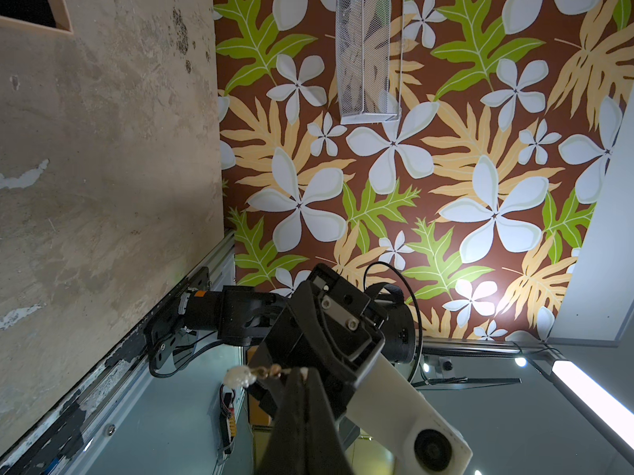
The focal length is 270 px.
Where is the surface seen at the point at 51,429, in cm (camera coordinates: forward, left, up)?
(22.9, 23.7, -16.1)

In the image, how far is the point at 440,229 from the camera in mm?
726

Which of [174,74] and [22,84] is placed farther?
[174,74]

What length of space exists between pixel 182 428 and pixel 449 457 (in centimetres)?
49.8

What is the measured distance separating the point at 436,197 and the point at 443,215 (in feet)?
0.158

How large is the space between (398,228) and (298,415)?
2.279 ft

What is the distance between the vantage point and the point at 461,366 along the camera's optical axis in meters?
0.791

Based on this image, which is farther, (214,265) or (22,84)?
(214,265)

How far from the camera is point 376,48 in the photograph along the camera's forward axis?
607 millimetres

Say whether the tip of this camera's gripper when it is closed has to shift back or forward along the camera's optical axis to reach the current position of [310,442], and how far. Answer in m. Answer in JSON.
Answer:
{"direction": "back", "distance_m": 0.032}

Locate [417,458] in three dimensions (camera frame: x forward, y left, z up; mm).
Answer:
(164, -60, -124)

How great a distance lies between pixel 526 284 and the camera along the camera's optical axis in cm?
76.9

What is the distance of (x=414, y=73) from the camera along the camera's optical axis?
0.628 metres

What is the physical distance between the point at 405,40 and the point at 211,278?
668 mm

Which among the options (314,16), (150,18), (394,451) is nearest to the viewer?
(394,451)

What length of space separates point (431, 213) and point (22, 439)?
0.769 metres

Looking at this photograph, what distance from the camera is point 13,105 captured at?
18.4 centimetres

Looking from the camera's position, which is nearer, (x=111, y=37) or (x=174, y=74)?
(x=111, y=37)

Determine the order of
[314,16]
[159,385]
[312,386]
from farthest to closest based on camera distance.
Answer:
[314,16], [159,385], [312,386]

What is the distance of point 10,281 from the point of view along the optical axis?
19.0 cm

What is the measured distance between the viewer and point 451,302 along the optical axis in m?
0.784

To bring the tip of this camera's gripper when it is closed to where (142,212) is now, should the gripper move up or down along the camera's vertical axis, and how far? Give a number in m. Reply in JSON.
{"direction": "up", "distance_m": 0.080}

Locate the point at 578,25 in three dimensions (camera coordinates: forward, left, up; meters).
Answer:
(0.607, -0.577, 0.439)

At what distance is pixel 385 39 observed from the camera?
60.3cm

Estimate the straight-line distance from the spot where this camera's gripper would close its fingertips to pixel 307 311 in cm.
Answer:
5.7

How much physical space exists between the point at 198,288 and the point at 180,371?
0.136 metres

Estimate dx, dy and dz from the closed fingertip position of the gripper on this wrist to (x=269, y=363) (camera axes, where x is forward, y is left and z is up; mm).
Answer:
(66, 25, -23)
